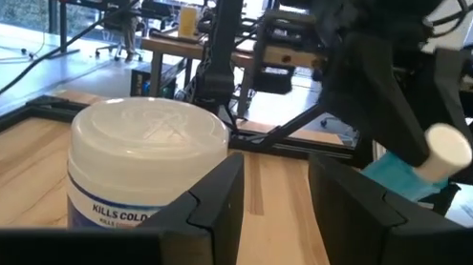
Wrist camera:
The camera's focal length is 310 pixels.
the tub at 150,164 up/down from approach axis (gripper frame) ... 3.3 centimeters down.
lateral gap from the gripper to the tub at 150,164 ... 6.7 centimeters to the left.
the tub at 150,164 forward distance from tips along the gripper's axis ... 5.7 centimeters.
